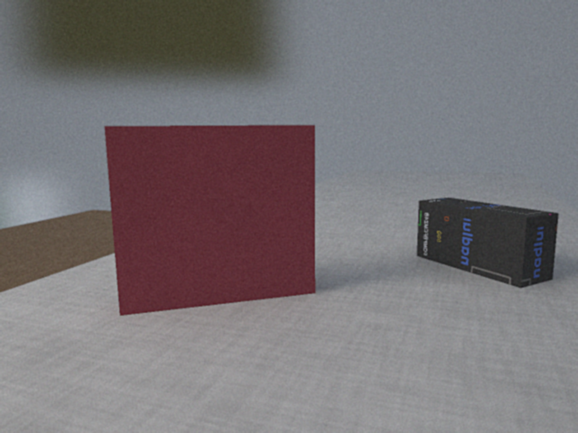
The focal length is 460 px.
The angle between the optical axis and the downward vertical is 80°.
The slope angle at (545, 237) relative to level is 90°.
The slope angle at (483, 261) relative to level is 90°.
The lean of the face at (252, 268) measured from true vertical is 0°.
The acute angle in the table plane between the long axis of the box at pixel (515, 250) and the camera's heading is 29°.
